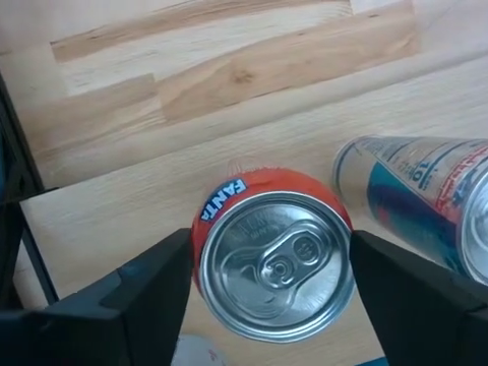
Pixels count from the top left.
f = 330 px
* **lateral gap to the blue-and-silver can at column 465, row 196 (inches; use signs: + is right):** +2.4
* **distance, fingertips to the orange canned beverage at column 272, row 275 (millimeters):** 11
